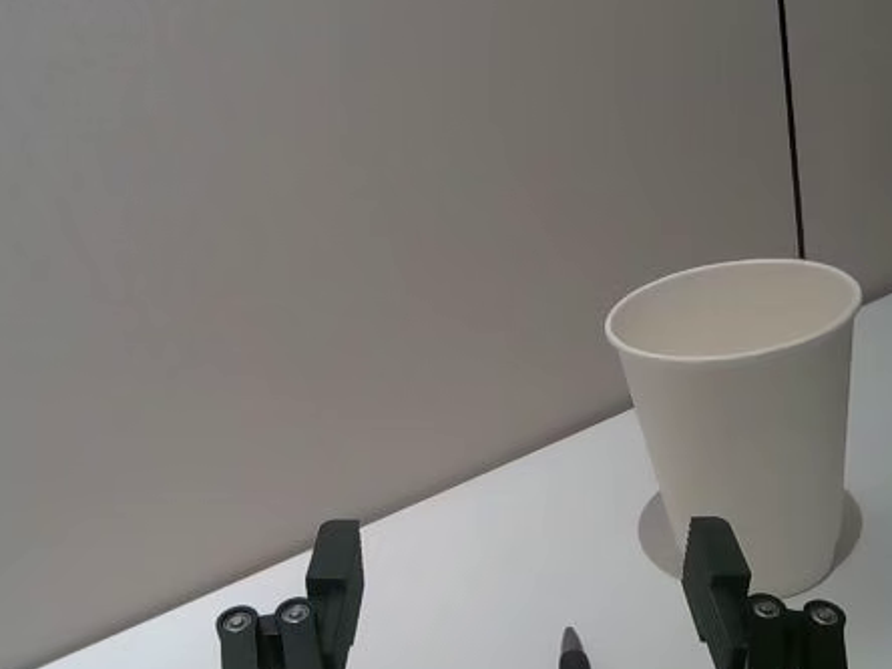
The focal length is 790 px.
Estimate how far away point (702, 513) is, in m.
0.296
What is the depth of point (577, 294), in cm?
43.7
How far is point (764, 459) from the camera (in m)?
0.272
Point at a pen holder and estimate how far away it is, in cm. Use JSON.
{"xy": [744, 408], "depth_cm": 26.1}
